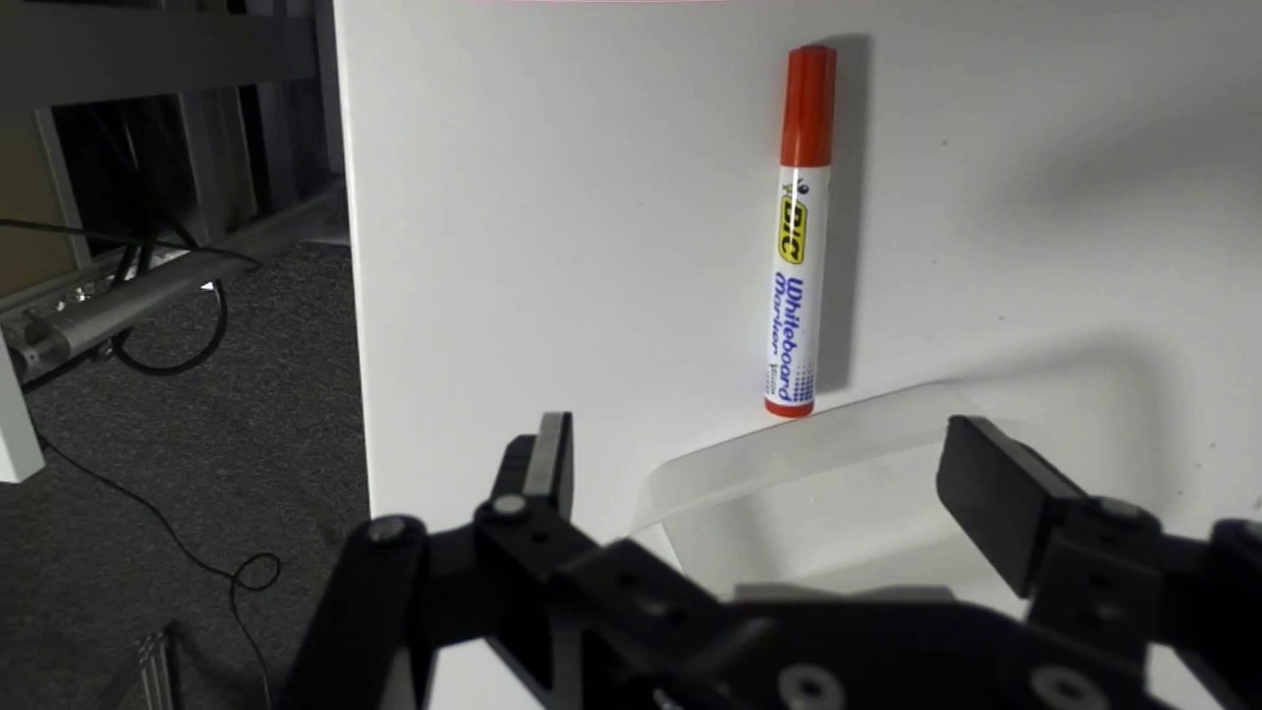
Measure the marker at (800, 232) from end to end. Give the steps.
True span ≈ 13.4 cm
Endpoints: (788, 417), (813, 44)
Apparent span = √((813 − 788)² + (417 − 44)²) = 374 px
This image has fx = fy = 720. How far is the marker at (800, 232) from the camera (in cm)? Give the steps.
Depth = focal length × true span ÷ apparent span = 720 × 13.4 ÷ 374 = 25.8 cm
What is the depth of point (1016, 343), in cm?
28.4
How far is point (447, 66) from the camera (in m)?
0.249
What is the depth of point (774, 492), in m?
0.320
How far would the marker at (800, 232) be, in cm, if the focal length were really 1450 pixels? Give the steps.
Depth = focal length × true span ÷ apparent span = 1450 × 13.4 ÷ 374 = 52.0 cm
